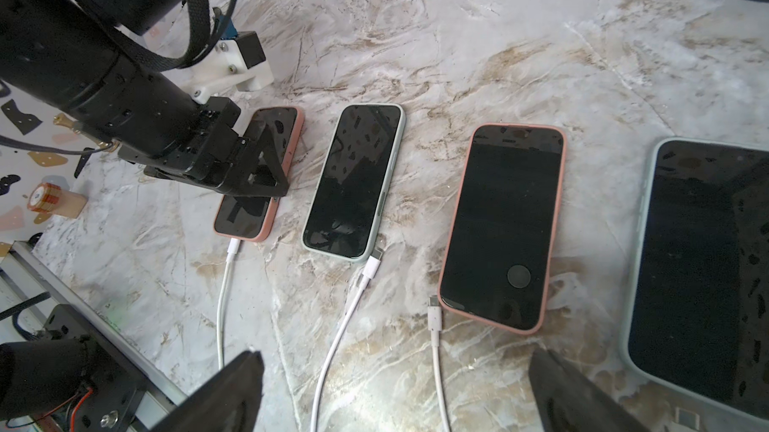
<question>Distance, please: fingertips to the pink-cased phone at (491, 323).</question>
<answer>12 cm</answer>
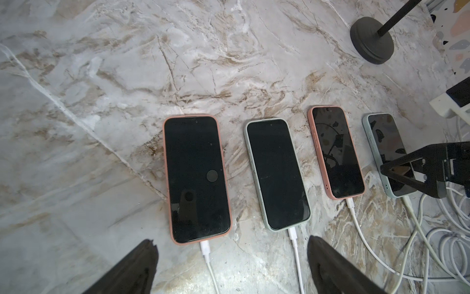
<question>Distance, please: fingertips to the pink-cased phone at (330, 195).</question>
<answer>22 cm</answer>
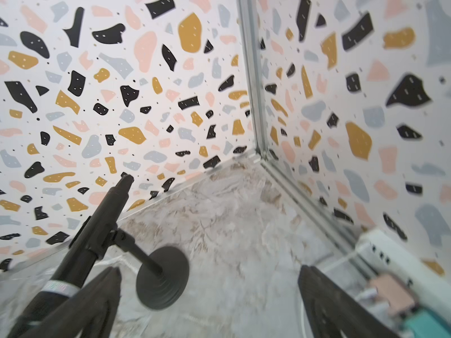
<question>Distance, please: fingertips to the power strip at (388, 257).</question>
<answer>35 cm</answer>
